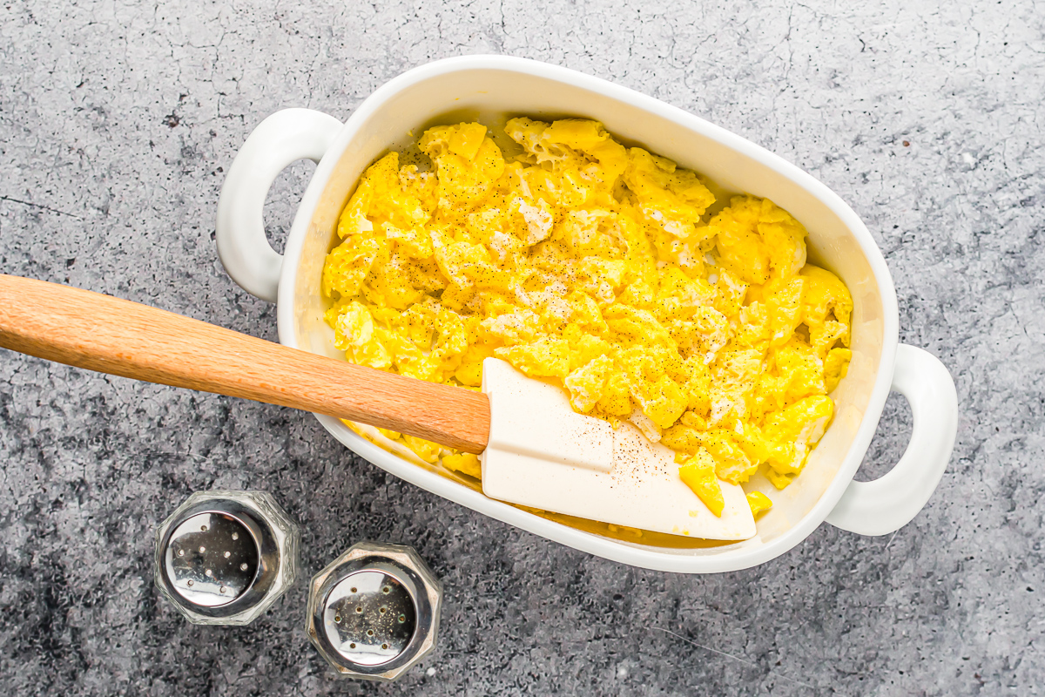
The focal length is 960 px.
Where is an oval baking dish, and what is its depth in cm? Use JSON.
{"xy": [677, 145], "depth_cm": 31.9}
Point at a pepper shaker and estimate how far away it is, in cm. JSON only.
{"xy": [374, 612], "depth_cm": 32.1}
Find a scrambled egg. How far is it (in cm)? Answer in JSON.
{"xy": [594, 294], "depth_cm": 32.4}
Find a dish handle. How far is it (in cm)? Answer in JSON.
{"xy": [254, 188], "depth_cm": 28.9}
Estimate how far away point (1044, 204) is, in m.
0.362
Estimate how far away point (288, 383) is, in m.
0.277
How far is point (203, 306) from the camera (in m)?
0.346
